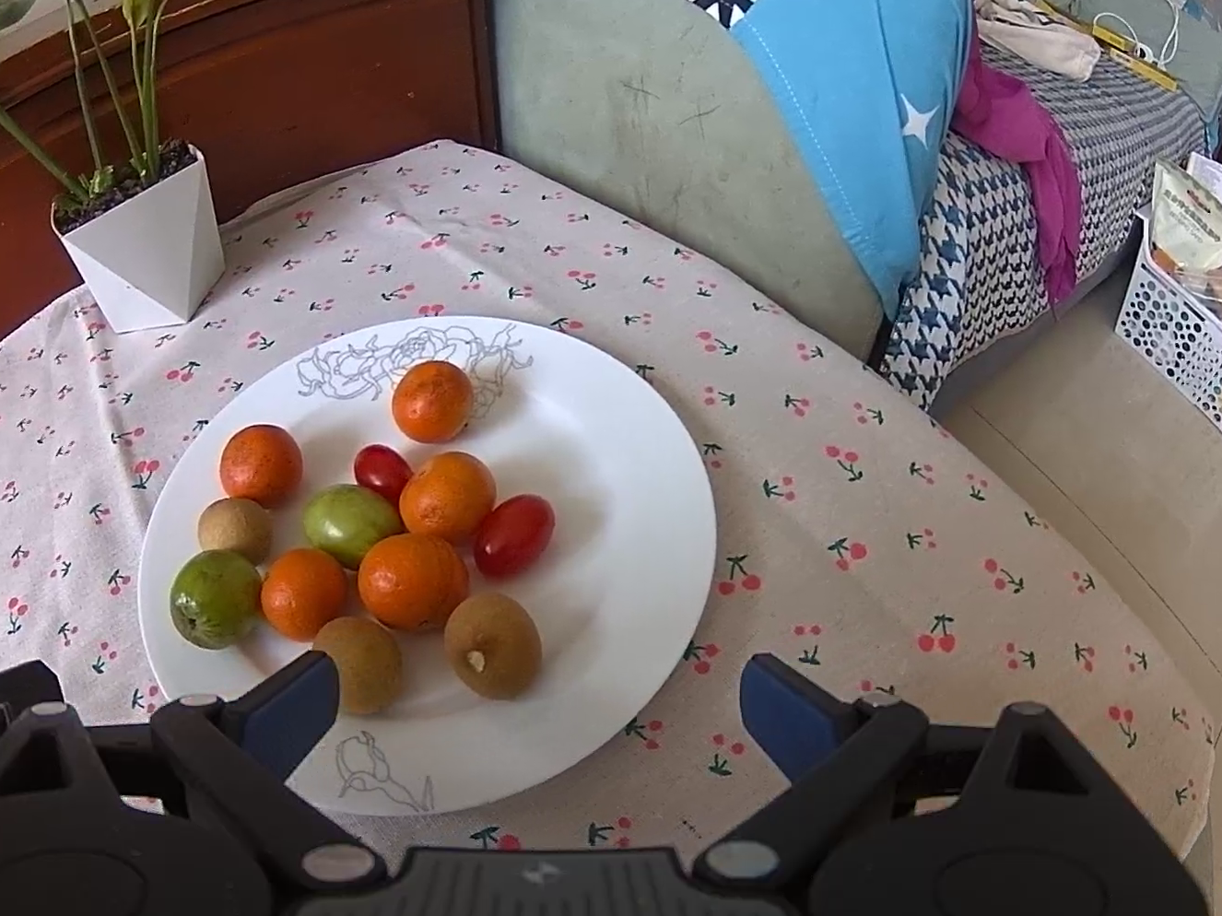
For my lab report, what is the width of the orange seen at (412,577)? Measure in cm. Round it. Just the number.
3
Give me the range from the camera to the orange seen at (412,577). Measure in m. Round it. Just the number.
0.19
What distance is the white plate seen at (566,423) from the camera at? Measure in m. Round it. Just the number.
0.26
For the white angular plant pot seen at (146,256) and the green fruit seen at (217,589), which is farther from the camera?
white angular plant pot
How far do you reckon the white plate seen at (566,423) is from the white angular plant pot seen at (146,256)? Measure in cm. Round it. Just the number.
24
